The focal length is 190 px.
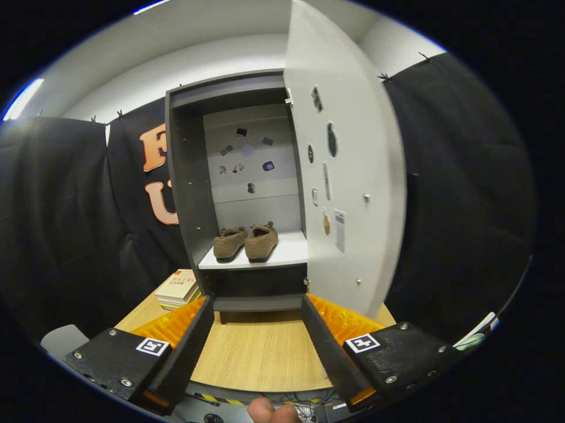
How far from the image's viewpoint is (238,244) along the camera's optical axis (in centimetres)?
56.1

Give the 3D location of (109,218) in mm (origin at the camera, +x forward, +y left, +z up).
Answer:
(826, 1044, -38)

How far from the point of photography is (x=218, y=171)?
71.1 cm

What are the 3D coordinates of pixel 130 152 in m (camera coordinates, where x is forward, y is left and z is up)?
(0.869, 0.919, 0.444)

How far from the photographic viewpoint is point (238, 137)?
2.279 feet

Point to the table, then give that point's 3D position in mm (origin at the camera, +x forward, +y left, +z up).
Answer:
(253, 358), at (401, 66, -498)

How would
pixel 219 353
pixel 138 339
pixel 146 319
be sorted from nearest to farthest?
pixel 138 339 < pixel 219 353 < pixel 146 319

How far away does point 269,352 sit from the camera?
1.394 feet

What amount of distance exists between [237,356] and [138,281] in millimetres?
916

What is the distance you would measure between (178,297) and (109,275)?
0.65 metres

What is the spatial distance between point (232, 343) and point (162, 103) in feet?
4.75

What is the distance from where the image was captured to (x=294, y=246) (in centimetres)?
58.1

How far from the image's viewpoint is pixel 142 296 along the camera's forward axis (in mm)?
877

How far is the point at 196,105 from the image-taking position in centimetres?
48.0

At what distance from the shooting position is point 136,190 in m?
0.91

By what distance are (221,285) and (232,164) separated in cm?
53.8

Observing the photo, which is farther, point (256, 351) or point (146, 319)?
point (146, 319)

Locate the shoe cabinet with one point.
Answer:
[188,193]

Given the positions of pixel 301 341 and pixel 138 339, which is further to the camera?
pixel 301 341
